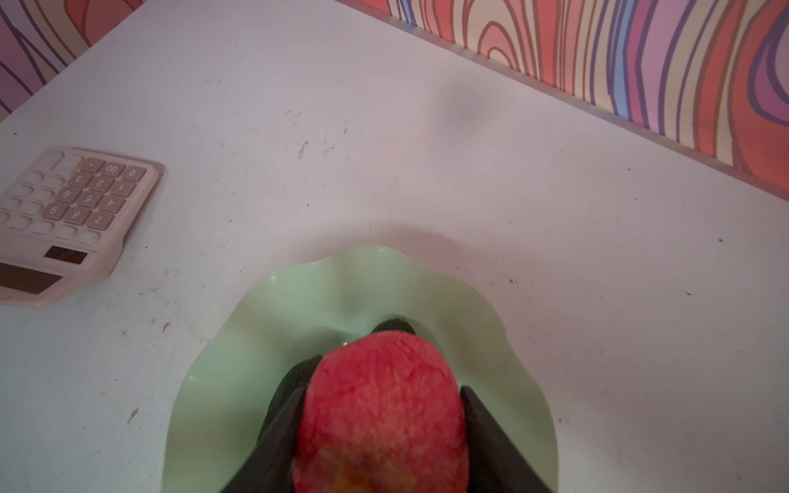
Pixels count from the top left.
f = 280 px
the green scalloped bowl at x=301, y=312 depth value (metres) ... 0.218
